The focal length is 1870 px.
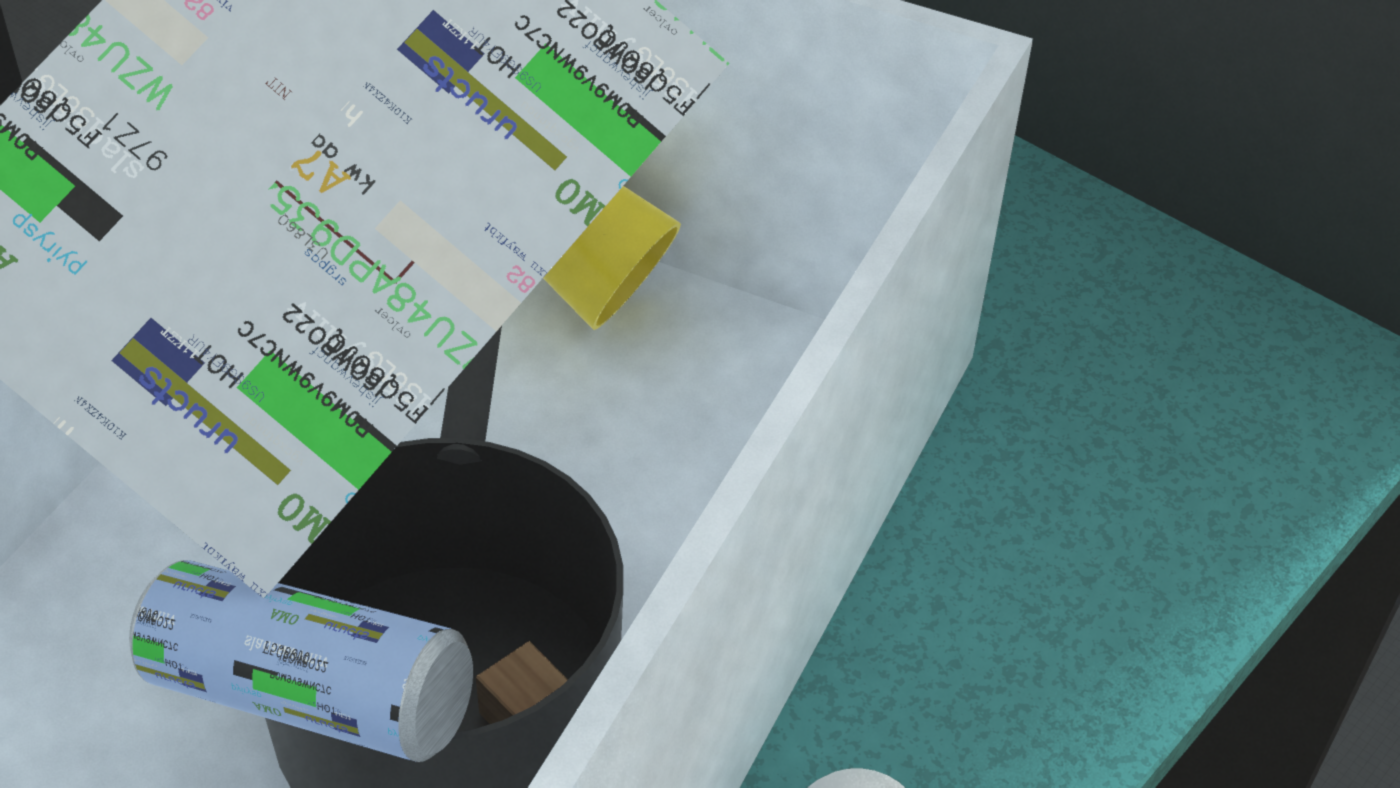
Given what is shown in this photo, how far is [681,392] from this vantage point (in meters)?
1.040

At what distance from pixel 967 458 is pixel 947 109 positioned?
0.193 meters

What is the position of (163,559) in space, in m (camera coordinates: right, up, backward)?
(-0.272, -0.084, -0.948)

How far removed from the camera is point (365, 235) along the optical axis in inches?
30.28

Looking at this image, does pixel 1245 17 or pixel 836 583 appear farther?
pixel 1245 17

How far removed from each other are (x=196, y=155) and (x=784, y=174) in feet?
1.195

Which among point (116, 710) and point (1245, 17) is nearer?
point (116, 710)

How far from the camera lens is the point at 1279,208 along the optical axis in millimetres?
1102

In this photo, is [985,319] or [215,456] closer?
[215,456]

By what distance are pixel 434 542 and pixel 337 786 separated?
0.516 feet

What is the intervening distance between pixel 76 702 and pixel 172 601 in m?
0.172

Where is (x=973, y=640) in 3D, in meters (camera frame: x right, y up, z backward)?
(0.136, -0.123, -0.931)

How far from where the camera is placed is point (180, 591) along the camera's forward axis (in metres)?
0.753

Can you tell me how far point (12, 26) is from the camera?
8.680ft

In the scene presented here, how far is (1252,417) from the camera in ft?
3.424

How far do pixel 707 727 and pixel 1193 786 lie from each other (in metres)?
0.811

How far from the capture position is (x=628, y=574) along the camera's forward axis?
950 millimetres

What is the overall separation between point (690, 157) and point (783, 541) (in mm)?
334

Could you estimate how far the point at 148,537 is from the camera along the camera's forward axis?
37.69 inches

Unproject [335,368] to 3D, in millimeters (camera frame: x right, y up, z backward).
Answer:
(-149, 10, -761)

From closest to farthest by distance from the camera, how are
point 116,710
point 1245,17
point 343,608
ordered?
1. point 343,608
2. point 116,710
3. point 1245,17

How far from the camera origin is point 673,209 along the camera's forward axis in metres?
1.080

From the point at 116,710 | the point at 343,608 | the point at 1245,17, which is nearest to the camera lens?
the point at 343,608
